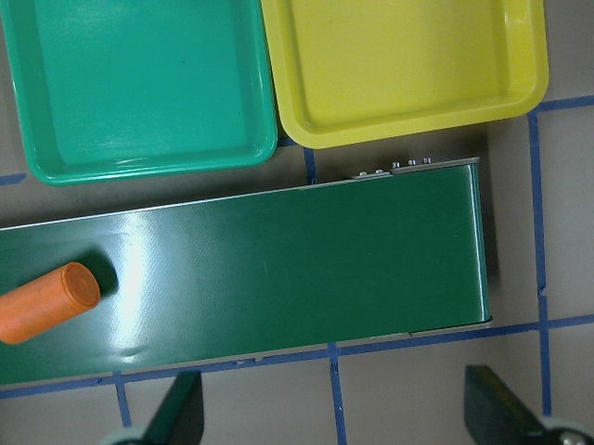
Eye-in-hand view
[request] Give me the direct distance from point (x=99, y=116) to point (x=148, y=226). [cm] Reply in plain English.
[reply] My estimate is 14.1 centimeters.
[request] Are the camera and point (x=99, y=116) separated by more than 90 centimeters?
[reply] No
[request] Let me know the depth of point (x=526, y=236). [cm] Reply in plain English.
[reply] 46.4 centimeters.
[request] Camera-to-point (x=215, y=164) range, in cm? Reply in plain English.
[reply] It's 42.8 centimeters away.
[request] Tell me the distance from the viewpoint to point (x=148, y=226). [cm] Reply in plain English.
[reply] It's 39.4 centimeters away.
